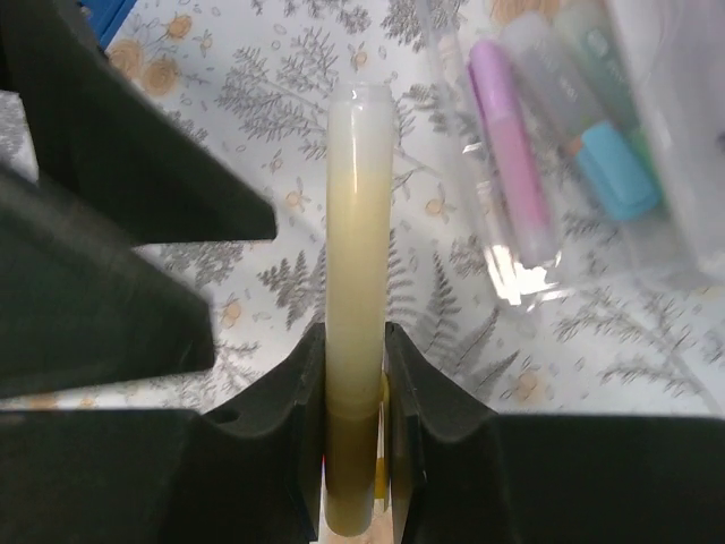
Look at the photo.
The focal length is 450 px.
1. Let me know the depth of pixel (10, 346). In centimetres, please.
~5.9 centimeters
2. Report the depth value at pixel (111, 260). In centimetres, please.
~6.0 centimeters
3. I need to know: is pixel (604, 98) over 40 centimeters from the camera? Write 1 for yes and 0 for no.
0
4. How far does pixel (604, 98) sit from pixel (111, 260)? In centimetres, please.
~23.2 centimeters
